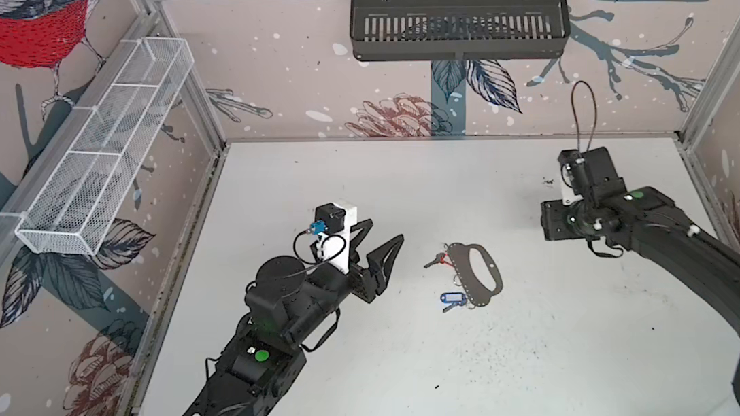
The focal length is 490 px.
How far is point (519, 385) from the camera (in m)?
0.855
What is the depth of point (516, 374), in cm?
86.8
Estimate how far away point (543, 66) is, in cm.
115.6
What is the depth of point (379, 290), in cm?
68.5
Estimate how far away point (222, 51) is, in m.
1.117
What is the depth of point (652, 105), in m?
1.225
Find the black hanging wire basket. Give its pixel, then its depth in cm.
(425, 23), 110.7 cm
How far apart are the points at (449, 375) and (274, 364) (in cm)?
39.2
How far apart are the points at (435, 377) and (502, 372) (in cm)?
11.9
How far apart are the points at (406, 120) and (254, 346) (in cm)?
77.3
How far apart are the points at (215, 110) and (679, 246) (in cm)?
108.9
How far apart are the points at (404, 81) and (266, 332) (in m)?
0.732
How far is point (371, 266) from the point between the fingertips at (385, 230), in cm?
8.4
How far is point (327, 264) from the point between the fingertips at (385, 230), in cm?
11.1
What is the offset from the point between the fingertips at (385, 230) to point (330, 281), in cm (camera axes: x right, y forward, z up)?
-6.5, -8.8, -5.8
